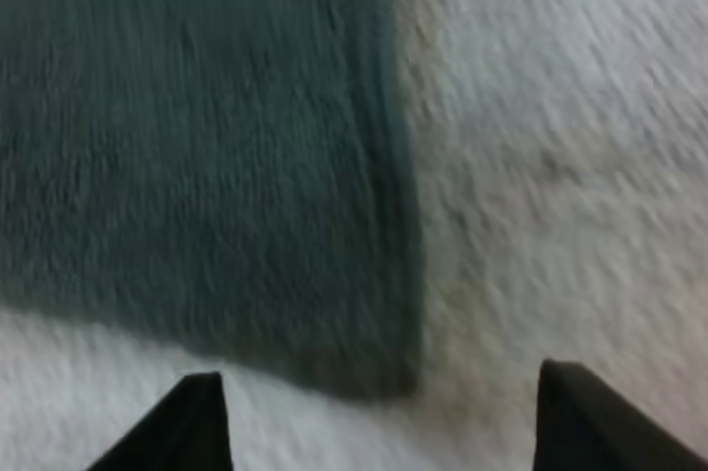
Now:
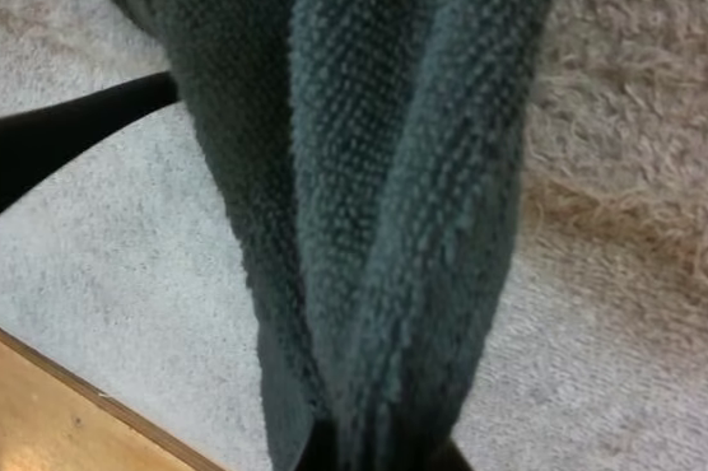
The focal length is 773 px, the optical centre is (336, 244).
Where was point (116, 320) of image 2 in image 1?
out of view
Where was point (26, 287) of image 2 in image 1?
out of view
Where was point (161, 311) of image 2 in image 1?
out of view
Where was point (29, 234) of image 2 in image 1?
out of view
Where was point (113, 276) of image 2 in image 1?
out of view
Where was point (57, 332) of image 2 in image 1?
out of view
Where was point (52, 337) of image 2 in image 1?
out of view
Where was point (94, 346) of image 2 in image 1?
out of view
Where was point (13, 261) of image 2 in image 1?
out of view
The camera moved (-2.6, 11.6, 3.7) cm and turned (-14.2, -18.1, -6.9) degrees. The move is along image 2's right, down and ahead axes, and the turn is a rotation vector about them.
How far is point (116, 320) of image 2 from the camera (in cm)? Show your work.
Same point in image 1: out of view, so can't triangulate
Estimated depth ≈ 29.3 cm
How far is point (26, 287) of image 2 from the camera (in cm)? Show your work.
Same point in image 1: out of view, so can't triangulate
Estimated depth ≈ 32.1 cm
